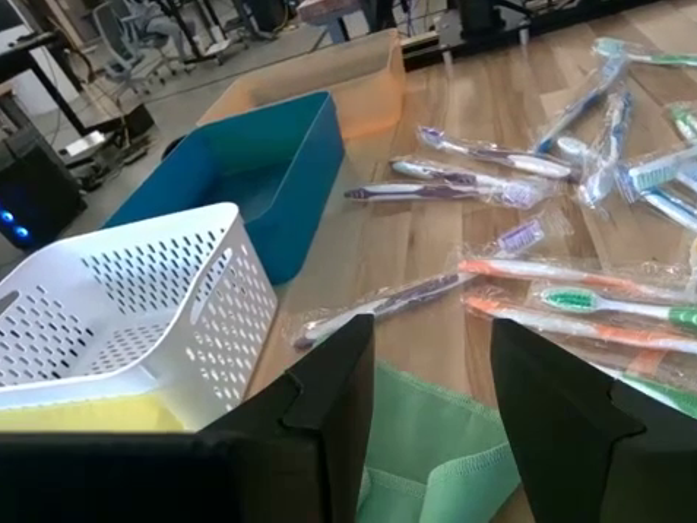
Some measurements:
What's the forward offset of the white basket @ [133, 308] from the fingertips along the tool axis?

Around 268 mm forward.

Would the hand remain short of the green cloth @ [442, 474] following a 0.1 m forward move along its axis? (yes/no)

no

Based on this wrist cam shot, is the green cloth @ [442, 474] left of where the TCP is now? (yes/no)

no

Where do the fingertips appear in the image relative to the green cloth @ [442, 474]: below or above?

The fingertips appear above the green cloth @ [442, 474] in the image.

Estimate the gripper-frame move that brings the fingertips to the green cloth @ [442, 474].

Measured from the fingertips in the gripper's own frame, the green cloth @ [442, 474] lies 11 mm right, 96 mm down and 60 mm forward.

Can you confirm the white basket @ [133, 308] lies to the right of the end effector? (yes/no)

no

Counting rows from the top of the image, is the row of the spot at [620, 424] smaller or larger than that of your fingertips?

The row number is larger for the spot at [620, 424].

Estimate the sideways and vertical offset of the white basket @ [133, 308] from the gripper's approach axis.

Move the gripper 232 mm left and 118 mm down.

